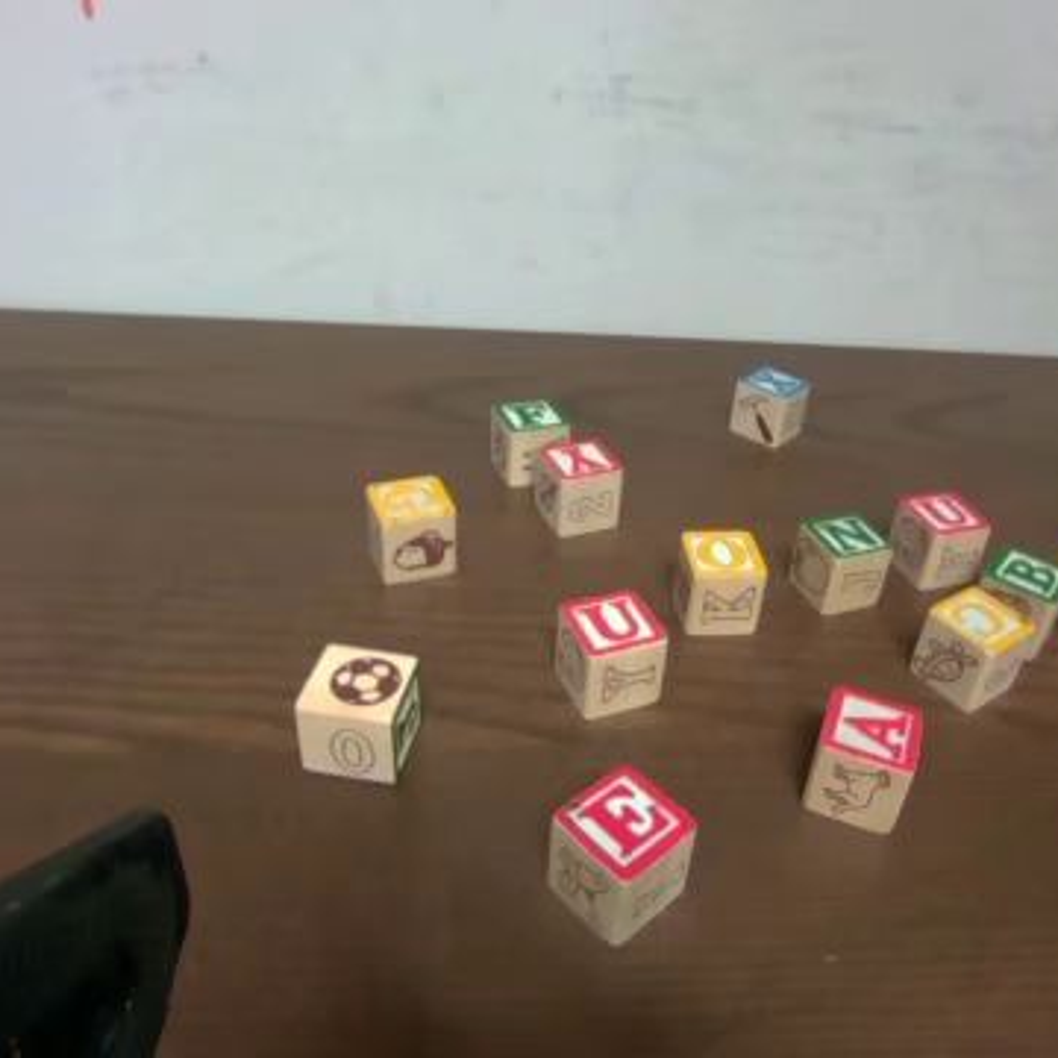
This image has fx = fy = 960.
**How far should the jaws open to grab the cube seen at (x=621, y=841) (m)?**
Around 0.041 meters across.

